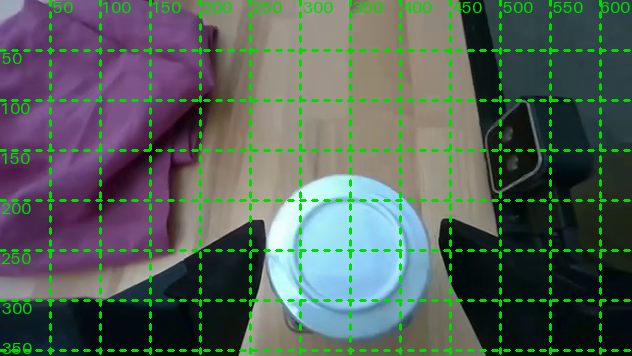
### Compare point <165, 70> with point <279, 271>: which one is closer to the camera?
Point <279, 271>

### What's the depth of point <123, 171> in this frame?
7.9 inches

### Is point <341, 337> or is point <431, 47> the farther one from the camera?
Point <431, 47>

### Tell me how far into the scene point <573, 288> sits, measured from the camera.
2.4 inches

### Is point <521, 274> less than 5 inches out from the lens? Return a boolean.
True

